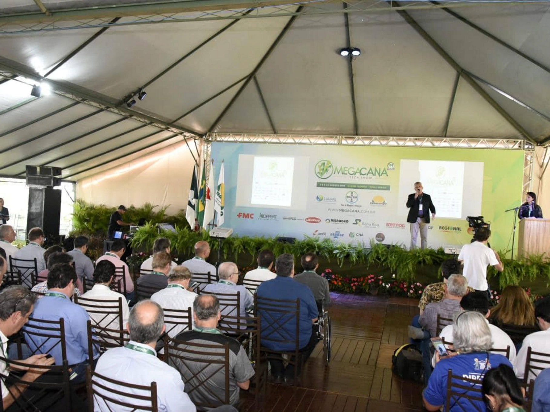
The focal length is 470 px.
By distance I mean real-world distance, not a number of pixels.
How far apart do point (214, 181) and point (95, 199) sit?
586cm

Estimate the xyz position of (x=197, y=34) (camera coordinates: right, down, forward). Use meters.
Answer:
(-1.26, -2.80, 7.69)

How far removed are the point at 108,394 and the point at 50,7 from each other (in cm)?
484

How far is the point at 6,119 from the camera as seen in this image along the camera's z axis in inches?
346

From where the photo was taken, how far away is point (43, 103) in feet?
28.1

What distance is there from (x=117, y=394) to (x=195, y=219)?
919 centimetres

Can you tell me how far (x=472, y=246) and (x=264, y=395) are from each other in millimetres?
3428

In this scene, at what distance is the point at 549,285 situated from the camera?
752 centimetres

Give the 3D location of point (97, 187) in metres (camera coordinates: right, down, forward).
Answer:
(-5.56, -0.59, 14.76)

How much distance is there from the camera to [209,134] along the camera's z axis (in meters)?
12.9

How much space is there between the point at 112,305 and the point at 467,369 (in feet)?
8.53

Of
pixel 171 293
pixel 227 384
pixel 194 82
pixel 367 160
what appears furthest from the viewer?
pixel 367 160

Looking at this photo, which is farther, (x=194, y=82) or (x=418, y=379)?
(x=194, y=82)

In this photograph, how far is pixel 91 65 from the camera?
7.60m

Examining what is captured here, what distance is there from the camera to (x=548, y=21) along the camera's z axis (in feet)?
19.4

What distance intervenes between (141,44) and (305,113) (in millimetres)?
4756

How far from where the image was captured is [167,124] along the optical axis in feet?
37.9

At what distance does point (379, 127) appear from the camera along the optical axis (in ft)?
37.2

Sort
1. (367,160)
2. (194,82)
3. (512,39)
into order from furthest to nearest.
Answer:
(367,160), (194,82), (512,39)

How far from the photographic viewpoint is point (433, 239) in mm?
10984

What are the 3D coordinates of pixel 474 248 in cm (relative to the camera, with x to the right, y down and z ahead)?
(235, 51, 559)

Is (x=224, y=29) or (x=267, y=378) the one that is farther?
(x=224, y=29)
